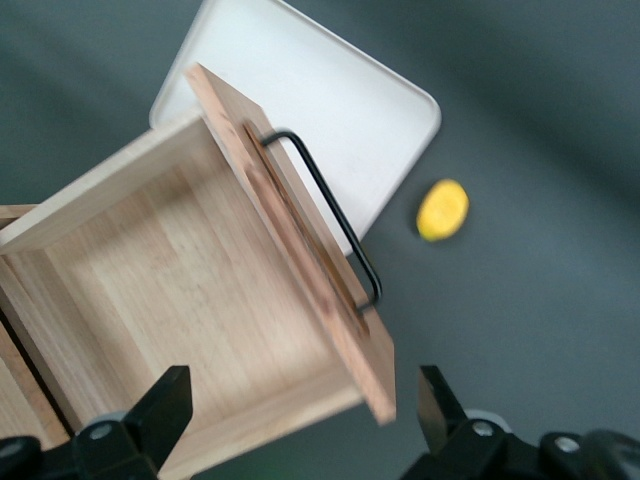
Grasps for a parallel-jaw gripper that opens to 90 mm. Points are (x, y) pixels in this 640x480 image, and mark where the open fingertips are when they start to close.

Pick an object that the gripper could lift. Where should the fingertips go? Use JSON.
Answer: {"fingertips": [[416, 199], [464, 222]]}

